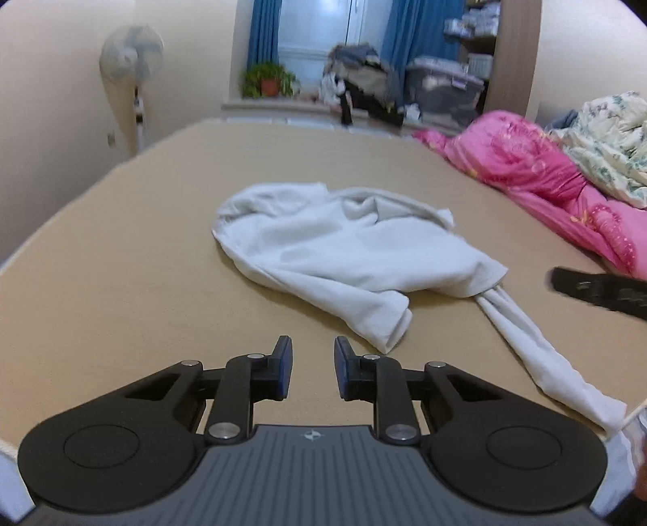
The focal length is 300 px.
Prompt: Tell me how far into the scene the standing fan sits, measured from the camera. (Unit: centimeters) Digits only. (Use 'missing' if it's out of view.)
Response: 128.7

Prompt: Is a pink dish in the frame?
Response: No.

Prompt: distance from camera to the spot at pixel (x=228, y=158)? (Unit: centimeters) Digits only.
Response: 101.2

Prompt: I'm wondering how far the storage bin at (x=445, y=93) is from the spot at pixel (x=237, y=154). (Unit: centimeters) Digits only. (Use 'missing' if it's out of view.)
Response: 173.0

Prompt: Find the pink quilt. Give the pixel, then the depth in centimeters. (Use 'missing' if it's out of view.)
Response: (x=538, y=170), 94.1 centimeters

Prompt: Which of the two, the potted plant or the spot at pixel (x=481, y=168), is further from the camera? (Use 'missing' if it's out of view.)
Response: potted plant

